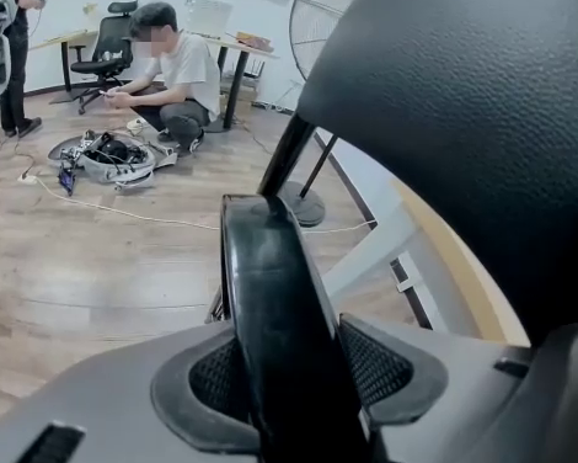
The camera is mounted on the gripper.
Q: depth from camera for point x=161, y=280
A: Around 68.7 cm
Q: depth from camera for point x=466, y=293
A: Around 15.0 cm
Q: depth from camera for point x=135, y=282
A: Around 63.5 cm
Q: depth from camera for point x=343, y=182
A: Around 166.2 cm
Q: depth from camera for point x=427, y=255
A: Around 20.7 cm
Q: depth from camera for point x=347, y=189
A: Around 163.3 cm
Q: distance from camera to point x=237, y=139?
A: Around 137.7 cm
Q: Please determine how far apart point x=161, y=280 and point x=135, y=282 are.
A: Around 11.0 cm
